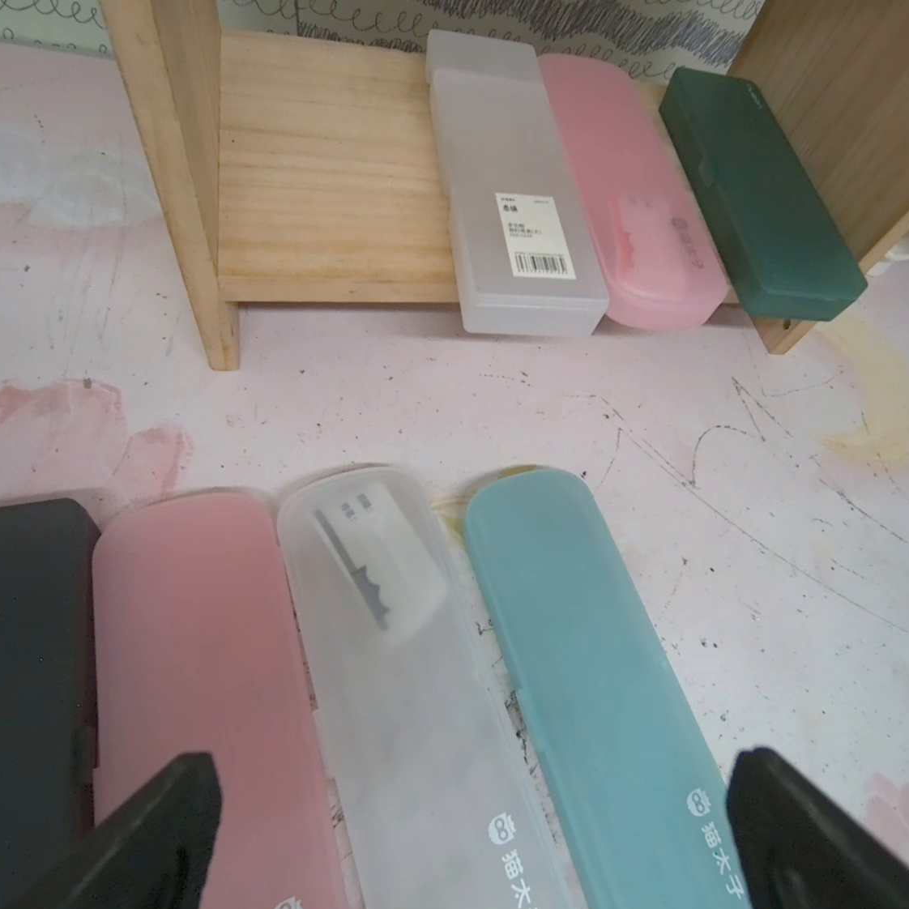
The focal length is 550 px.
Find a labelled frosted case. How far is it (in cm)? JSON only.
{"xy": [444, 815], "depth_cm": 22.1}
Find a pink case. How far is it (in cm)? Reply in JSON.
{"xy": [201, 670], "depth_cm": 22.3}
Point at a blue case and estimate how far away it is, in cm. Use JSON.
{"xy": [633, 778], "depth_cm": 24.4}
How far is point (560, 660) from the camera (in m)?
0.26
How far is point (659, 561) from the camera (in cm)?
31.3
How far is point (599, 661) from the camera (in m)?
0.27
